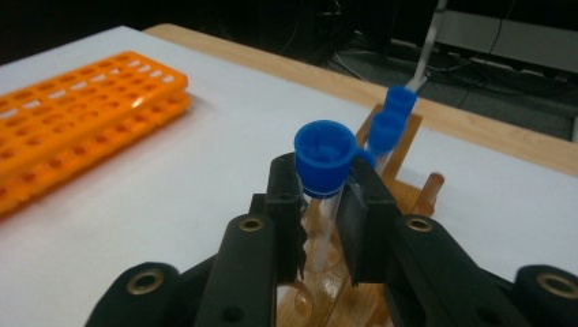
Comparing how far the surface at 387,117 and the blue cap at 325,153 are from the camera, the nearer is the blue cap at 325,153.
The camera's distance to the surface at 34,296 comes out to 8 in.
The front-to-back separation from the surface at 36,168 back to the surface at 166,119 is 3 in.
The camera sees the surface at 406,134 at a depth of 8 in.
From the look of it, the surface at 25,37 is 36 in from the camera.
